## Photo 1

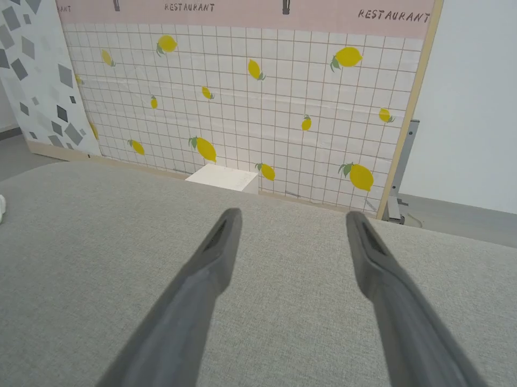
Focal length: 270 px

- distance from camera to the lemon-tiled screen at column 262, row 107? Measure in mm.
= 891
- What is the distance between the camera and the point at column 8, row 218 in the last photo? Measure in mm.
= 400
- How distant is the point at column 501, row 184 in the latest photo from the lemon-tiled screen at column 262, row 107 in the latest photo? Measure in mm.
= 896
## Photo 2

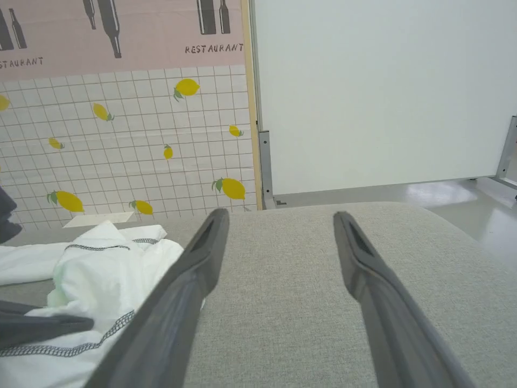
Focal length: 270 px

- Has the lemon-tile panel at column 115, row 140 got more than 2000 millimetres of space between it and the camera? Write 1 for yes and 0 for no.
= 0
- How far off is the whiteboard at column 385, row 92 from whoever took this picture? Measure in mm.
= 1048
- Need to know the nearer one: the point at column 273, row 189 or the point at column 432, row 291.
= point at column 432, row 291
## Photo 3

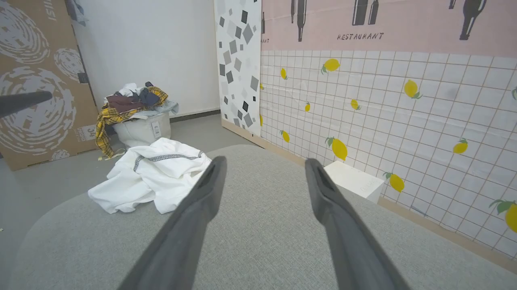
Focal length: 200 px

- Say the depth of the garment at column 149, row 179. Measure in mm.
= 360
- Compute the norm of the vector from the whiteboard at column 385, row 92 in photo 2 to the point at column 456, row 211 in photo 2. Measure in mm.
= 615
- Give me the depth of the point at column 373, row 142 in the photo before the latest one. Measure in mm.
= 1136
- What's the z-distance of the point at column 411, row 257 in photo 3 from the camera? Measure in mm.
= 251
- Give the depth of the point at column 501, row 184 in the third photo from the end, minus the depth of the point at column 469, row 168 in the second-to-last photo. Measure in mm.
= -340
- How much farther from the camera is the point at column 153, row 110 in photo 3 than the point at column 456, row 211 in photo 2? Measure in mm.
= 231
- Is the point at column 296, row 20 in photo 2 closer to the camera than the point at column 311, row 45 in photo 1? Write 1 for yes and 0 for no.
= 0
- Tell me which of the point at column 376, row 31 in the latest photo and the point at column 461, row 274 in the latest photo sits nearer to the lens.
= point at column 461, row 274 in the latest photo
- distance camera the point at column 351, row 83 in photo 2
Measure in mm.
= 1030
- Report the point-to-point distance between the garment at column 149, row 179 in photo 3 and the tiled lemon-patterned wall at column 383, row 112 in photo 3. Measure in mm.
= 795
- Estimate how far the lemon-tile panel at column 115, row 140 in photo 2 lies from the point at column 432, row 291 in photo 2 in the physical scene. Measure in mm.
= 960
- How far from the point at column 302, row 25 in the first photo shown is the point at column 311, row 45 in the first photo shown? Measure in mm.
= 55
